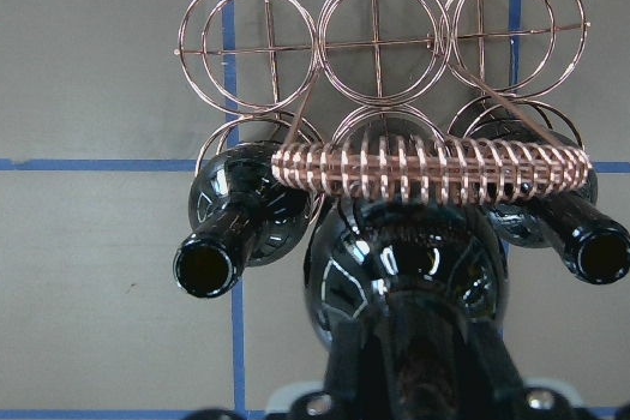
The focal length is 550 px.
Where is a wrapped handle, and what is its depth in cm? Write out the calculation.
Location: (429, 168)
Endpoints: (272, 166), (588, 173)
Apparent span = √((588 - 272)² + (173 - 166)²) = 316 px
Actual span ≈ 9.3 cm
Depth = focal length · actual span / apparent span = 550 · 9.3 / 316 = 16.2 cm
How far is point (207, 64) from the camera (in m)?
0.453
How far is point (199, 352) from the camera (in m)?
0.508
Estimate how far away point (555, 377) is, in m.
0.521
